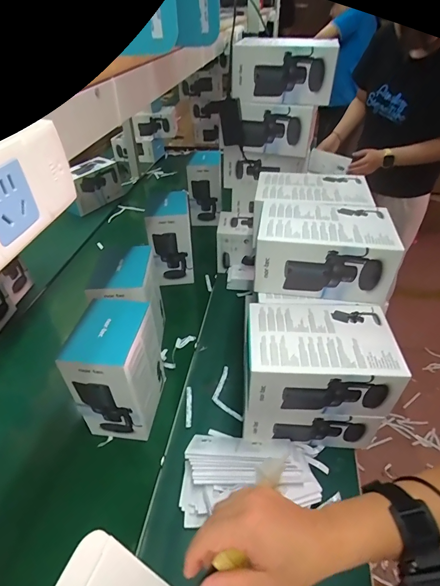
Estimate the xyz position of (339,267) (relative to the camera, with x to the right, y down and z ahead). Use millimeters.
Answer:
(200, -44, 576)

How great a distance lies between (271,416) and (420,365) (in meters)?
1.548

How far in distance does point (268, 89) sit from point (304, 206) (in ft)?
1.077

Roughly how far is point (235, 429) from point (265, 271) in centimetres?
31.4

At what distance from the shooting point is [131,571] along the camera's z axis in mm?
277

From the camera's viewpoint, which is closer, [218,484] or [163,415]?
[218,484]

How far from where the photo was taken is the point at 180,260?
0.985 meters

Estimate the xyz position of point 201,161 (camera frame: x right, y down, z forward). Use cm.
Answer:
(-6.5, -45.6, 117.9)

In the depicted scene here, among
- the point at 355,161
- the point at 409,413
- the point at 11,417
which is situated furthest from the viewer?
the point at 409,413

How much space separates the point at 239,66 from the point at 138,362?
669 mm

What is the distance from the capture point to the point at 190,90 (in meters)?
1.673

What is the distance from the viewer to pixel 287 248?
0.561 meters

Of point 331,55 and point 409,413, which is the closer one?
point 331,55

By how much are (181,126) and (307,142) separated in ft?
4.672

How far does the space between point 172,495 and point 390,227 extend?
23.40 inches

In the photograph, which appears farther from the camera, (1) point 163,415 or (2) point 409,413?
(2) point 409,413

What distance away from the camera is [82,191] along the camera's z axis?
1.319 m

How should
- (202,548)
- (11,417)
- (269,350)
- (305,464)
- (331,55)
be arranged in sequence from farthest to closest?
(11,417) > (331,55) > (305,464) > (269,350) > (202,548)

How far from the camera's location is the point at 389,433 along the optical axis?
1475 mm

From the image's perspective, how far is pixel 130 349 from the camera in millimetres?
557

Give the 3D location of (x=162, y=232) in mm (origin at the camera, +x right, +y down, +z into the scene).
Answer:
(-154, -160, 908)

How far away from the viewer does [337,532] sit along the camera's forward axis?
1.023 ft

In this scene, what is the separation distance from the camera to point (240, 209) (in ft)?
3.345
